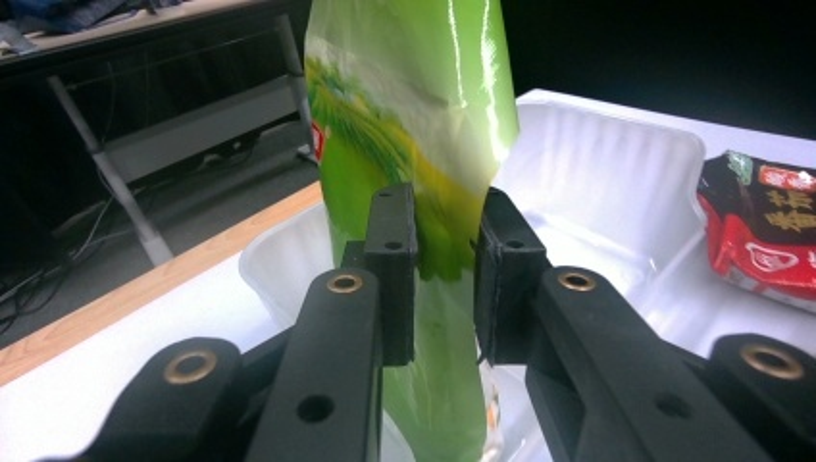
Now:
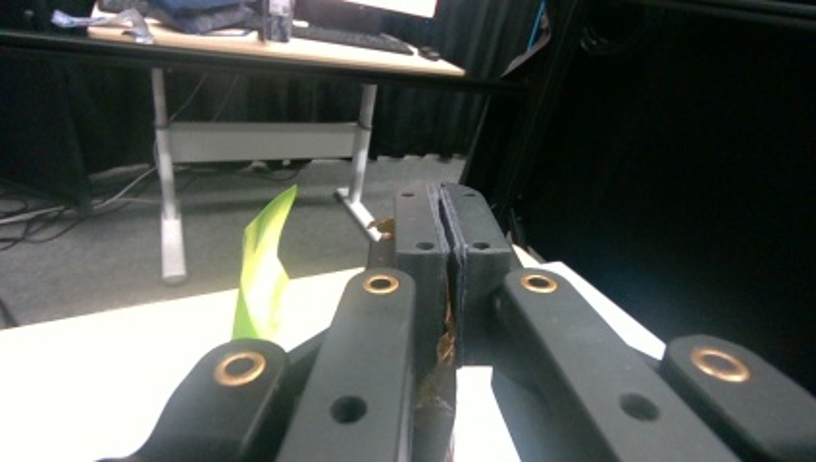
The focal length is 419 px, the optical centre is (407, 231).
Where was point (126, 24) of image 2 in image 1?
[2, 45]
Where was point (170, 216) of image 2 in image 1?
[149, 237]
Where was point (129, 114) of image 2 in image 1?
[58, 156]
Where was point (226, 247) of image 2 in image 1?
hidden
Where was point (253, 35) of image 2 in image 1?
[141, 13]
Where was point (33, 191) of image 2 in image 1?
[2, 265]
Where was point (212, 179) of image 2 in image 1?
[173, 189]
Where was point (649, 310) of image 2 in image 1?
hidden
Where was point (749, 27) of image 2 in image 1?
out of view
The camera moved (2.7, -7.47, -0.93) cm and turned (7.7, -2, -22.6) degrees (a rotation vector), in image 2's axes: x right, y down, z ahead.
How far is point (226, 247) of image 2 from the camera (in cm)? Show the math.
Match in image 1: hidden, so can't triangulate
Estimated depth ≈ 151.9 cm
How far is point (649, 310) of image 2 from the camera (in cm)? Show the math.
Match in image 1: hidden, so can't triangulate
Estimated depth ≈ 110.5 cm
